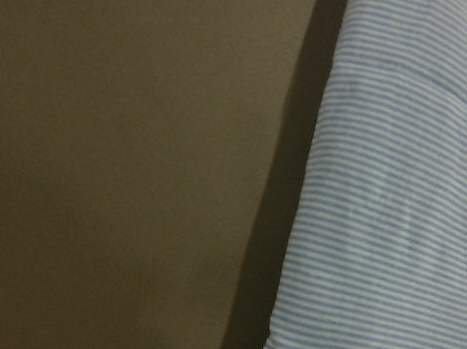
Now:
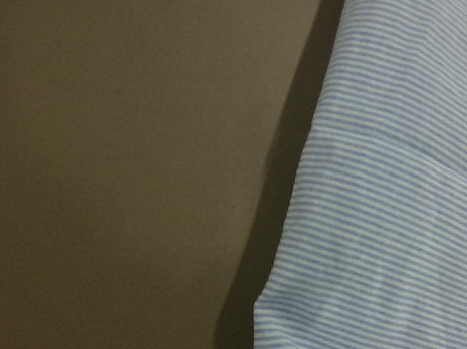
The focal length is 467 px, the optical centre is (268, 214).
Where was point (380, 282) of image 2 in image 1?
[407, 223]
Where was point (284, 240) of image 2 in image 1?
[308, 180]
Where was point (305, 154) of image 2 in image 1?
[327, 92]
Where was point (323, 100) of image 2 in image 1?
[344, 36]
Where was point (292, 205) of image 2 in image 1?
[315, 145]
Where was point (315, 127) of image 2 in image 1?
[338, 63]
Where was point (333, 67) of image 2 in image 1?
[354, 2]
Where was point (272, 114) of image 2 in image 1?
[287, 52]
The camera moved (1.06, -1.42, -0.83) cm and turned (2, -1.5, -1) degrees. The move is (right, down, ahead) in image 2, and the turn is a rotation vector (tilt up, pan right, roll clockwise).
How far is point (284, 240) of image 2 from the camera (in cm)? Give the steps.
Match in image 1: (308, 180)
Lens distortion: small
With the camera's turn undone = (308, 180) rotated by (-2, 1.5, 1) degrees = (321, 197)
Shift in y = 197 - 240 = -43 px
Pixels from centre = 197 - 214 = -17 px
Depth = (focal length * move down - pixels from centre * move ahead) / shift = (467 * (-1.42) - (-17) * (-0.83)) / (-43) = (-663.14 - 14.11) / (-43) = -677.25 / (-43) = 15.8 cm
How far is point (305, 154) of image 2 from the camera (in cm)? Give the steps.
Match in image 1: (327, 92)
Lens distortion: small
With the camera's turn undone = (327, 92) rotated by (-2, 1.5, 1) degrees = (341, 110)
Shift in y = 110 - 154 = -44 px
Pixels from centre = 110 - 214 = -104 px
Depth = (focal length * move down - pixels from centre * move ahead) / shift = (467 * (-1.42) - (-104) * (-0.83)) / (-44) = (-663.14 - 86.32) / (-44) = -749.46 / (-44) = 17.0 cm
